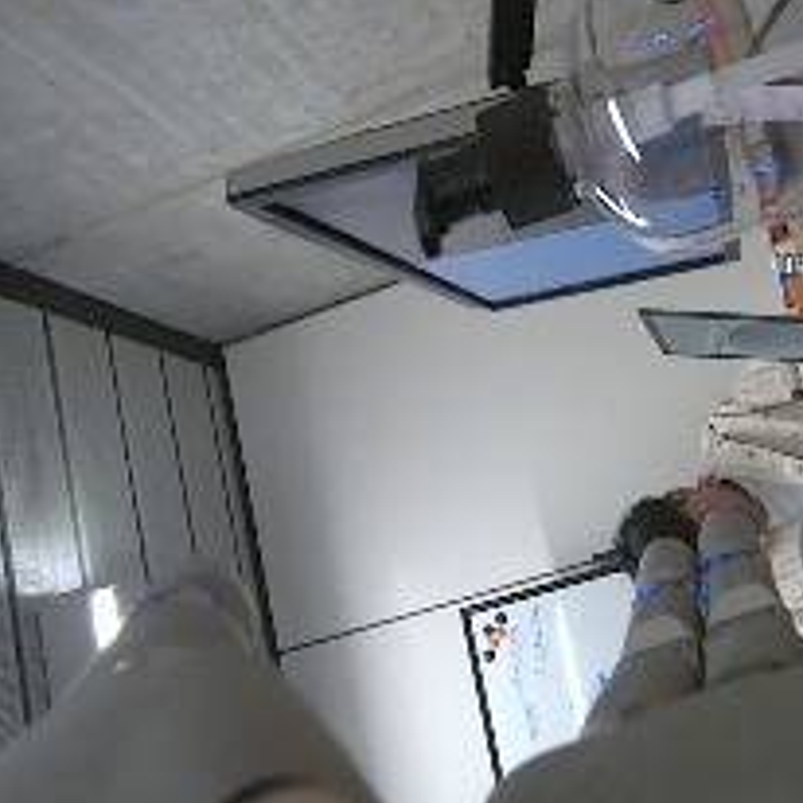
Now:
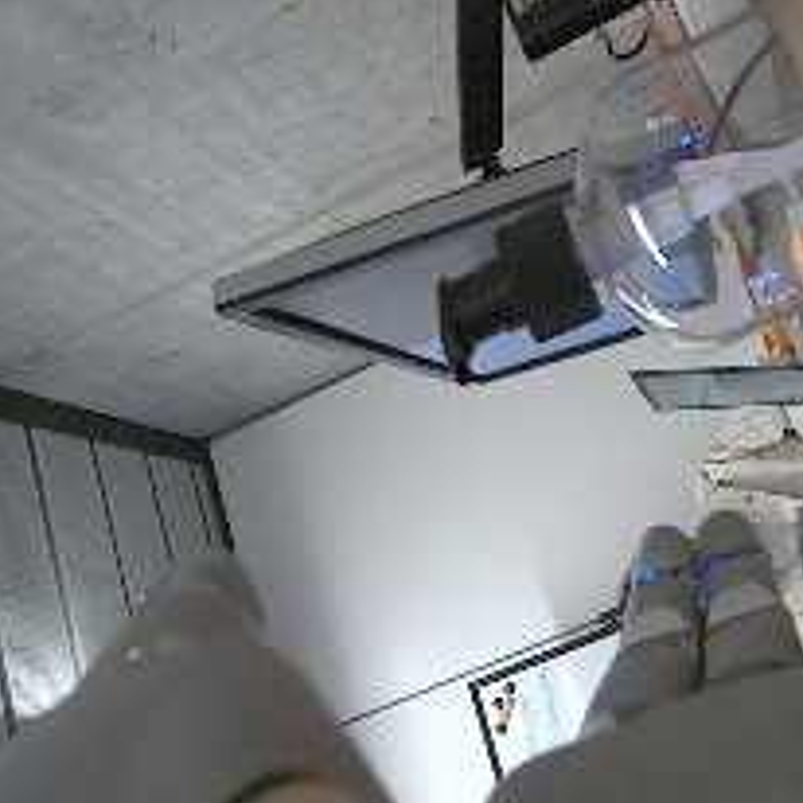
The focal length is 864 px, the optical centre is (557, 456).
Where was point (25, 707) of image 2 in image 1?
[27, 585]
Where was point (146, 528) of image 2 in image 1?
[157, 431]
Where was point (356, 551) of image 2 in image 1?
[361, 469]
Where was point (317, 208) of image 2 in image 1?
[347, 118]
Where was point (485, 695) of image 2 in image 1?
[476, 621]
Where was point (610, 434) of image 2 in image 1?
[618, 374]
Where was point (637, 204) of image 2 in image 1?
[618, 97]
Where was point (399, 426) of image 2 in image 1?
[413, 348]
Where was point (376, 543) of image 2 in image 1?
[381, 463]
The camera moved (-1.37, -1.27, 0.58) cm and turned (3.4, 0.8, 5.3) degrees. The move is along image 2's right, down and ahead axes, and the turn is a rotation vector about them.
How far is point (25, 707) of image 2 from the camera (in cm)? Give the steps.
Match in image 1: (27, 585)
Lens distortion: small, but non-square pixels can throw off triangulation
Estimated depth ≈ 165.3 cm
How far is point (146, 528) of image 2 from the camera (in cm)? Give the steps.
Match in image 1: (157, 431)
Lens distortion: small
With the camera's turn undone = (157, 431) rotated by (-3.4, -0.8, -5.3) degrees = (144, 520)
Parallax in y = 520 − 528 = -8 px, too small to triangulate
Estimated depth ≈ 216.2 cm
